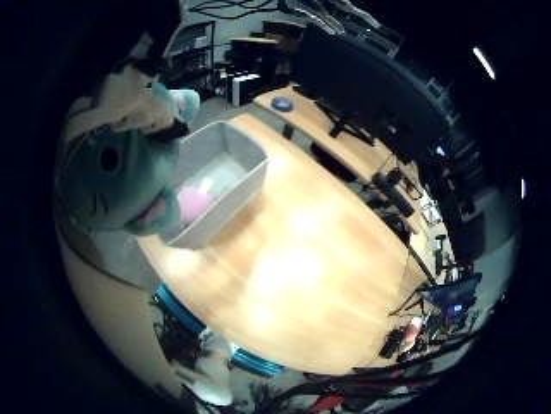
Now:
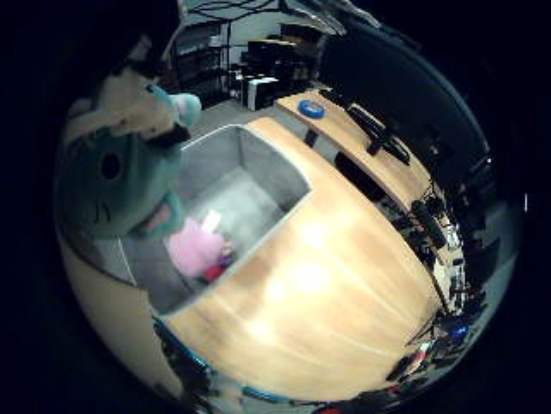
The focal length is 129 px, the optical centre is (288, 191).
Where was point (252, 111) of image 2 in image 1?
[235, 107]
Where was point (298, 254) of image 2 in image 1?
[270, 212]
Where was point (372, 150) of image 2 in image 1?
[334, 133]
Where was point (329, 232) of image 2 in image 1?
[295, 196]
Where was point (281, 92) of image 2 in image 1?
[265, 87]
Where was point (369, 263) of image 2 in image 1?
[332, 222]
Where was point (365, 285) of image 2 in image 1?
[331, 241]
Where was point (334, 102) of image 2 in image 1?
[305, 96]
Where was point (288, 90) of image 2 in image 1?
[271, 85]
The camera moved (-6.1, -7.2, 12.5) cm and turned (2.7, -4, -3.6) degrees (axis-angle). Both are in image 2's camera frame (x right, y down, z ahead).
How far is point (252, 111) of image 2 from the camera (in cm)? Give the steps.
Same point in image 1: (235, 107)
Lens distortion: too large to triangulate
Depth by eye: about 182.2 cm
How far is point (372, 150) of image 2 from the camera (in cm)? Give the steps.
Same point in image 1: (334, 133)
Lens distortion: too large to triangulate
Depth by eye: about 45.6 cm
